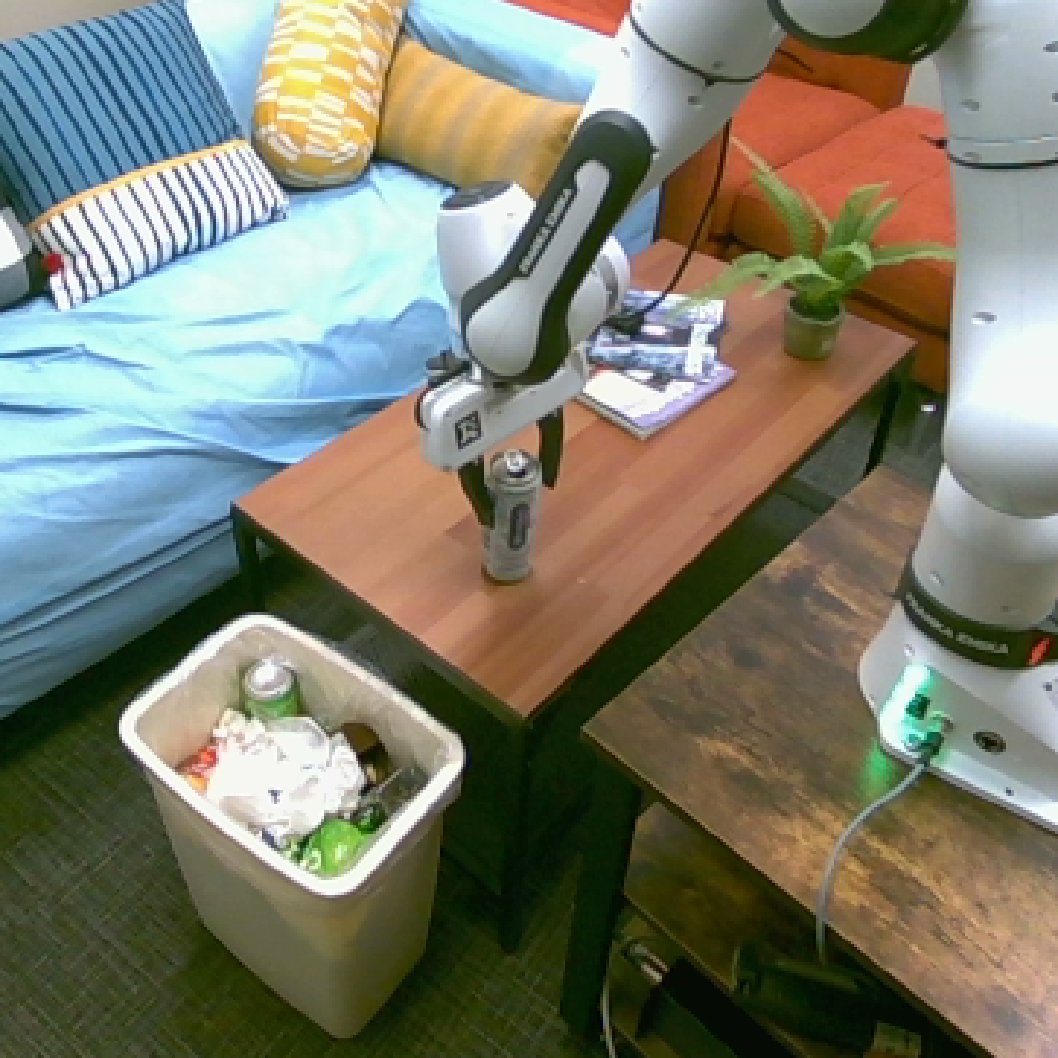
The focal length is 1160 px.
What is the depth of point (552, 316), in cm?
92.2
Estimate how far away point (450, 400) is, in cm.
108.5
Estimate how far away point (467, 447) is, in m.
1.11
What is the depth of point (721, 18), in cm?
79.3
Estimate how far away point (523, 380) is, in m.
0.96
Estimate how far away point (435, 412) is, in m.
1.09
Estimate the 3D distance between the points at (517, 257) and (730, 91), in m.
0.20
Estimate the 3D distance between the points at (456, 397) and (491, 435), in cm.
6.6
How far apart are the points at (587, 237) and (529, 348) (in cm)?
10.9
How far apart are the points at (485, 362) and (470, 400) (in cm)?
13.8
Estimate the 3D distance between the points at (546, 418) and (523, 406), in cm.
4.8
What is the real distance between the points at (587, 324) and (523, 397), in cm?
18.7
